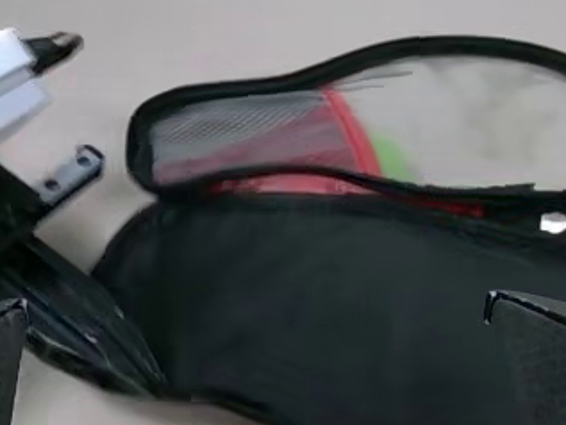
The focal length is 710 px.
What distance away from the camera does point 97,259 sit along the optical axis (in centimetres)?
33.1

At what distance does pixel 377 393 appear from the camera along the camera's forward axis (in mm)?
274

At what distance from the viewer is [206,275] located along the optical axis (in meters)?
0.315

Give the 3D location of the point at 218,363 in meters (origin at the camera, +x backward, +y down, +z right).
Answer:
(-0.279, 0.061, -0.026)

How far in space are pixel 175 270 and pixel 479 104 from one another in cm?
23.2

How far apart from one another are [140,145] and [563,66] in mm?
267

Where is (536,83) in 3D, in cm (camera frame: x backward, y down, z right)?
(-46.7, -8.0, 15.5)

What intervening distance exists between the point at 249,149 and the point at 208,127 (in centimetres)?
3.3

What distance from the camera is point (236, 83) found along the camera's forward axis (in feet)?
1.462

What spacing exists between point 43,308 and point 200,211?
0.338 feet

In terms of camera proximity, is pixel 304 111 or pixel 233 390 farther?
pixel 304 111

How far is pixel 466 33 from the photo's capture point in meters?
0.519

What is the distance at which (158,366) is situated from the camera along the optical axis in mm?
275

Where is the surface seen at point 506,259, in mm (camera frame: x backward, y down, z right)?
(-329, 22, 98)

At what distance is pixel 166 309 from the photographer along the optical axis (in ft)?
0.982

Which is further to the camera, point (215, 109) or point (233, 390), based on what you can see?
point (215, 109)

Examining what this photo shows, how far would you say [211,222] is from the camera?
0.341 m

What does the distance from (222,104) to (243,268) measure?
0.147m

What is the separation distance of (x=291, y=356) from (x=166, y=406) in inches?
2.14

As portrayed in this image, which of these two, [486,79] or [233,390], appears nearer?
[233,390]

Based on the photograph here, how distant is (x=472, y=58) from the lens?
1.607 ft
